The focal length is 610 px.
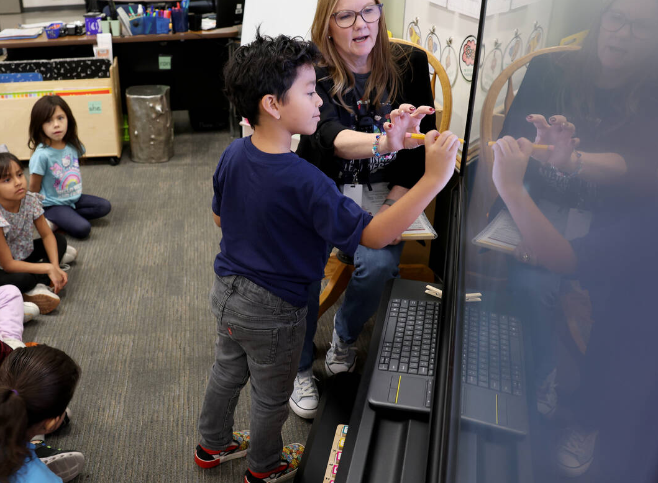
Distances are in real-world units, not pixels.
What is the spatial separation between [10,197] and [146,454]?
129 centimetres

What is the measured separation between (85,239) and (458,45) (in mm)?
2093

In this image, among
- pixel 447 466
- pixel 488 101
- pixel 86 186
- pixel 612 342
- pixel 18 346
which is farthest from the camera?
pixel 86 186

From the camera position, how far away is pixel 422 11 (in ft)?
9.32

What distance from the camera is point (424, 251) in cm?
251

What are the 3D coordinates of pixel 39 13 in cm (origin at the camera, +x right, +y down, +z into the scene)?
(-426, -335, 880)

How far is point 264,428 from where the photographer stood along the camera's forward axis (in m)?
1.58

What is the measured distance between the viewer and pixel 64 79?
4018 mm

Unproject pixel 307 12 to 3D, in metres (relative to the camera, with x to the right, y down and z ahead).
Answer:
(-0.11, -1.15, 3.04)

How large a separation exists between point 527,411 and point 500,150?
45 centimetres

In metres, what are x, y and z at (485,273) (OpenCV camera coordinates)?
(0.21, 0.04, 0.81)

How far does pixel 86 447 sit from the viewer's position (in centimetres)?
185

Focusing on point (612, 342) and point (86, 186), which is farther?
point (86, 186)

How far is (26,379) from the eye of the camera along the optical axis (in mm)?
1344

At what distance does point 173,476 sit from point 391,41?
59.2 inches

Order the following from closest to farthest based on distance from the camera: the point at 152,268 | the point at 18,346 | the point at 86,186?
the point at 18,346, the point at 152,268, the point at 86,186

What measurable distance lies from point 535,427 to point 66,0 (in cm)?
1013

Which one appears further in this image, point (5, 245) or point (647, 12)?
point (5, 245)

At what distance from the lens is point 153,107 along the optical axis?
4071mm

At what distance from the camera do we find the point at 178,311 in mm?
2552

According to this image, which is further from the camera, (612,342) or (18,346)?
(18,346)

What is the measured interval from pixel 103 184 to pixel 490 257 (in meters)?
3.51

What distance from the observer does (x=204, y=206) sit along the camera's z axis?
3.57m
